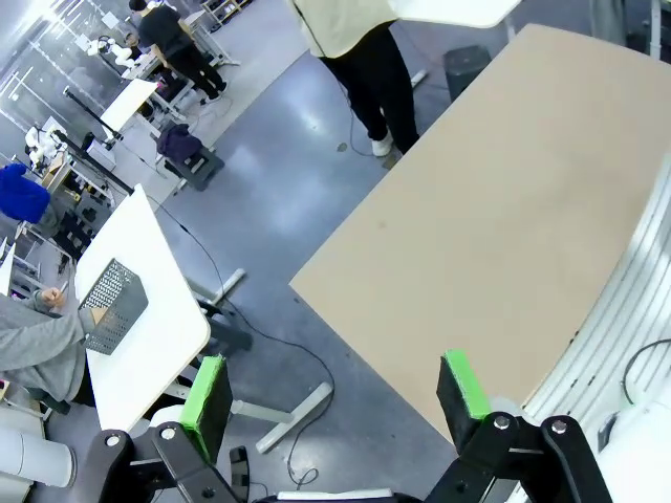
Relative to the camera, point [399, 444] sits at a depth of 1.45 m.
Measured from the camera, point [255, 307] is 2.19 m away.
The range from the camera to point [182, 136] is 2.87 m.
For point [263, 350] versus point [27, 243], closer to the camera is point [263, 350].
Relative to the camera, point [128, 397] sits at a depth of 1.05 m.
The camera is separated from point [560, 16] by 2.21 m.
